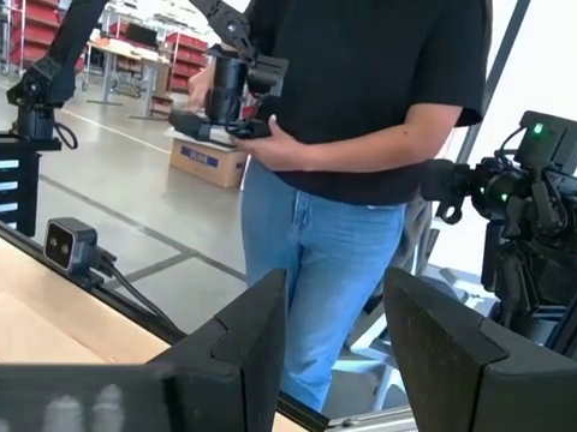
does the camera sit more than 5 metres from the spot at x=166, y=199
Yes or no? No
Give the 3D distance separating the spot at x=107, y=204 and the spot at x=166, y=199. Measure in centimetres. 47.1 centimetres
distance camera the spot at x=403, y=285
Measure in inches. 3.6 inches
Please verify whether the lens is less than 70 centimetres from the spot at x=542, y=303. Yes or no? Yes
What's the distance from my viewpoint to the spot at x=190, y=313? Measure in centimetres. 178.6 centimetres
